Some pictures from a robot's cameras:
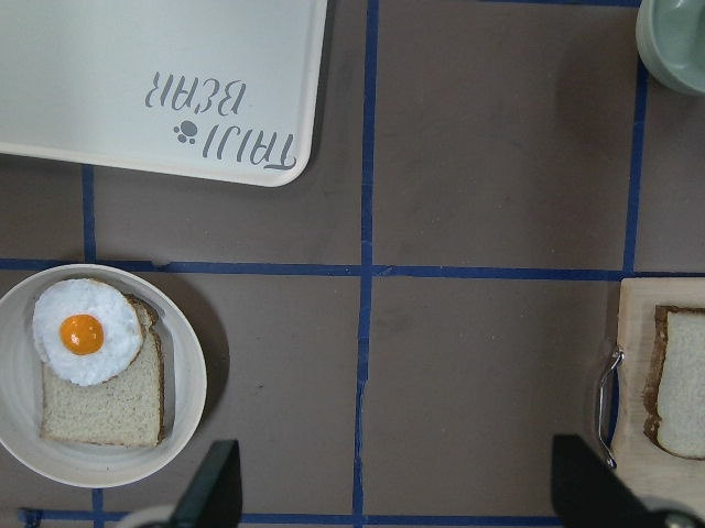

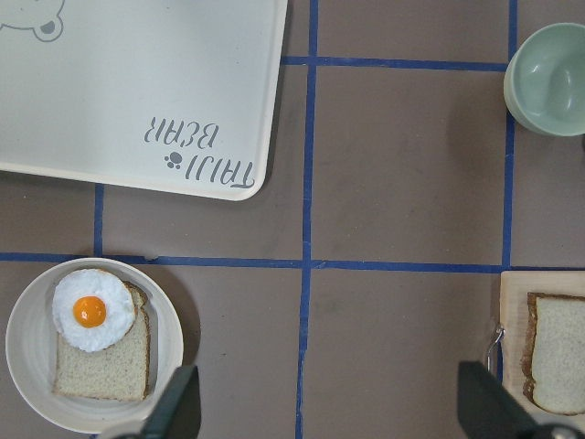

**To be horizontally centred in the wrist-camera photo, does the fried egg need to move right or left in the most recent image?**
right

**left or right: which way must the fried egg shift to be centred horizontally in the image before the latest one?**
right

